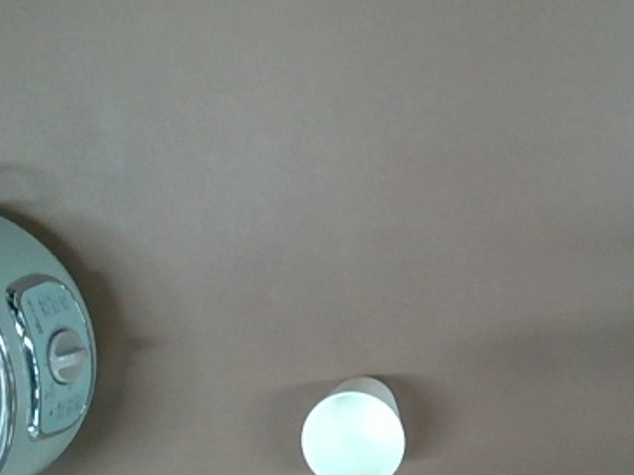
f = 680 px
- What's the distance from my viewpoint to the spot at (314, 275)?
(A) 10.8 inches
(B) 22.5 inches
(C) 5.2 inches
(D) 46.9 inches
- B
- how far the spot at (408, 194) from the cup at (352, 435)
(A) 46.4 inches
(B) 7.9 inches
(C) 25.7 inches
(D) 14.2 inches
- B
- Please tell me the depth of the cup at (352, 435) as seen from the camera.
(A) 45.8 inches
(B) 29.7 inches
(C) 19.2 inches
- C
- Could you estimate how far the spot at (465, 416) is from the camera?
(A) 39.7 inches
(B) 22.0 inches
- B
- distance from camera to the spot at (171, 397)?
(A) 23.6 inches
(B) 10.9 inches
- A
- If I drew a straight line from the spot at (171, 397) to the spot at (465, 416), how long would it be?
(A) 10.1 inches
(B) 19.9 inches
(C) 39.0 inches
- A
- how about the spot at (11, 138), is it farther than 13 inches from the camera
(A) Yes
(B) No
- A
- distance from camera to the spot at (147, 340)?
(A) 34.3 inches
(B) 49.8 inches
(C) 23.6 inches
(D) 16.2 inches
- C
